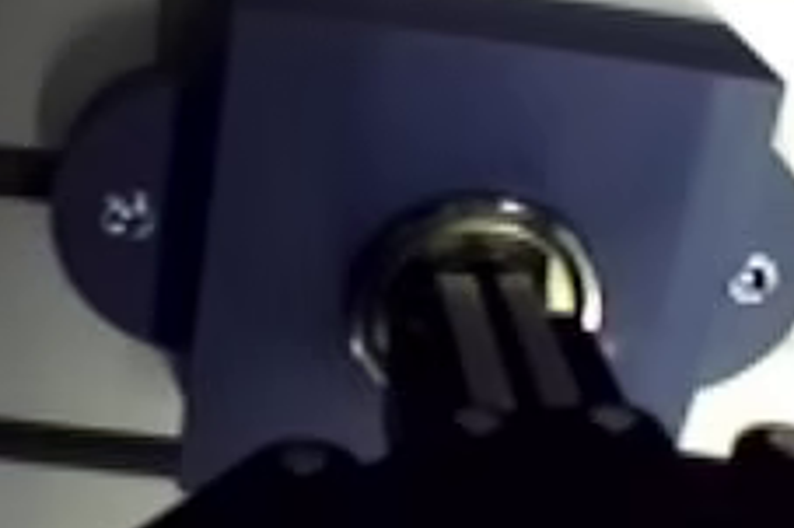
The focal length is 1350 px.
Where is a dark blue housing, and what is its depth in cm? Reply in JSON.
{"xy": [274, 176], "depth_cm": 17.6}
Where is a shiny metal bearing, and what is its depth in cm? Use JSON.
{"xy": [484, 239], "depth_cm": 17.5}
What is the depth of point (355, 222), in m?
0.179
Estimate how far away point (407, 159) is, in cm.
17.5
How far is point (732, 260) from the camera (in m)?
0.196
